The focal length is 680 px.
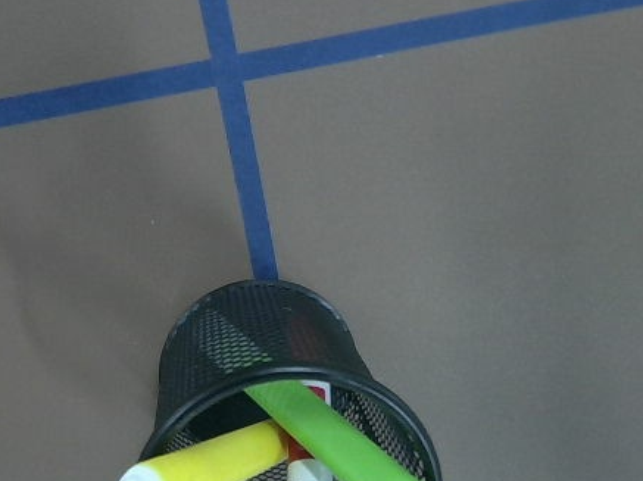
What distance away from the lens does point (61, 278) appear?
260 millimetres

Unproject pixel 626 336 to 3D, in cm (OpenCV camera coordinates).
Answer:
(13.4, 4.2, 31.0)

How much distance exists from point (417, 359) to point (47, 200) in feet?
0.540

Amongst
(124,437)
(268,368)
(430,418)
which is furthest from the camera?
(430,418)

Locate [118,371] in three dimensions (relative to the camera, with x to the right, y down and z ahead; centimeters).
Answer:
(-8.3, 5.4, 27.3)

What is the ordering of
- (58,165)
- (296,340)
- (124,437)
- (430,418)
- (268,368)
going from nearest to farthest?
1. (268,368)
2. (296,340)
3. (58,165)
4. (124,437)
5. (430,418)

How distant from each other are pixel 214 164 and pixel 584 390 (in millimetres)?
193

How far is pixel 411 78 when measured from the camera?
268mm

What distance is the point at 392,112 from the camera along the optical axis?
269 mm

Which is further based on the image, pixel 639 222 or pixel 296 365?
pixel 639 222

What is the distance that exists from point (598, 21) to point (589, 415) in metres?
0.170

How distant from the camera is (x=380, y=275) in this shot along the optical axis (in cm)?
28.4

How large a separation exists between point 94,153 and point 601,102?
200 mm

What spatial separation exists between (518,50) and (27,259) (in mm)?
206

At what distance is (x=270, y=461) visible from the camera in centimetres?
21.0

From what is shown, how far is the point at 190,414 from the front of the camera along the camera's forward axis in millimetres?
186

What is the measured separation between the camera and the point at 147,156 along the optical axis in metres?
0.256

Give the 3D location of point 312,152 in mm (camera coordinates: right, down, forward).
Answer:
(-4, -34, 267)

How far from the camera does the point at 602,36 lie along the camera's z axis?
27.8 cm

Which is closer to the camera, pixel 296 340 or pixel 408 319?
pixel 296 340

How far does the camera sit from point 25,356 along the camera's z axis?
0.264 m

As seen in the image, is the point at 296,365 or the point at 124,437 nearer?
the point at 296,365

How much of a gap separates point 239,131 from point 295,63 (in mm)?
33
